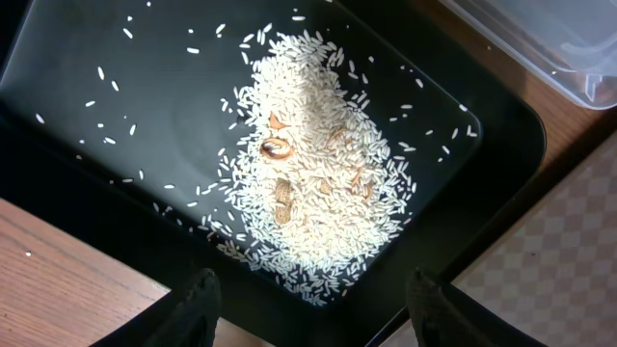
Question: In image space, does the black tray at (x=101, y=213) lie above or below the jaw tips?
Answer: Above.

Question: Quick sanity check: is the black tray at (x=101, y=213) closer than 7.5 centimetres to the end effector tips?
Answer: No.

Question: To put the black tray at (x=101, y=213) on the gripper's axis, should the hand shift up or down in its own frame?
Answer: Down.

